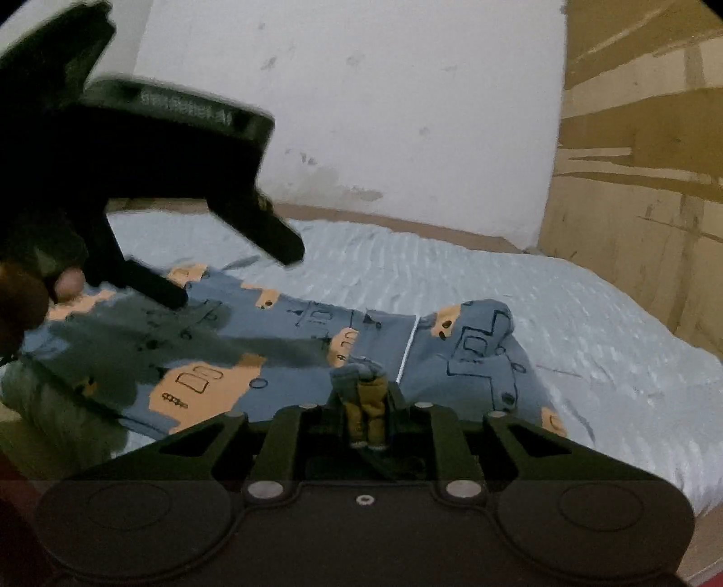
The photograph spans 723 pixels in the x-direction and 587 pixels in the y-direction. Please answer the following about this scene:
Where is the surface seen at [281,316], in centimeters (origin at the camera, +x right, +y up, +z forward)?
(-6.9, -0.4, 26.7)

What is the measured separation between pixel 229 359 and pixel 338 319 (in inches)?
4.12

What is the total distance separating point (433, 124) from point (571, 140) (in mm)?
607

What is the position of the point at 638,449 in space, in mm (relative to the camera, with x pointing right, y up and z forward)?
(190, -97, 162)

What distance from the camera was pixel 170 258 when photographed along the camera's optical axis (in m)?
0.399

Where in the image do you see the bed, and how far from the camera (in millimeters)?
(587,316), 393 millimeters

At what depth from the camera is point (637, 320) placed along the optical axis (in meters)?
0.402

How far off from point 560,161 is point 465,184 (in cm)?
45.9

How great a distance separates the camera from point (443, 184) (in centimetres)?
134.5

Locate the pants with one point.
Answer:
(474,357)

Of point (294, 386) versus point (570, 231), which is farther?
point (570, 231)

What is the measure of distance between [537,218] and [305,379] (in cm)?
147.5

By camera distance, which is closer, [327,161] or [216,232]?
[216,232]

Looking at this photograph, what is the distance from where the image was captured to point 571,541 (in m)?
0.036

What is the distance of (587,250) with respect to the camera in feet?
3.246

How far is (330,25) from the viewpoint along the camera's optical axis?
1128 millimetres

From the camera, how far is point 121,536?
33 mm

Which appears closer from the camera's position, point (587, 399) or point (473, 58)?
point (587, 399)

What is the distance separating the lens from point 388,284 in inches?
15.82
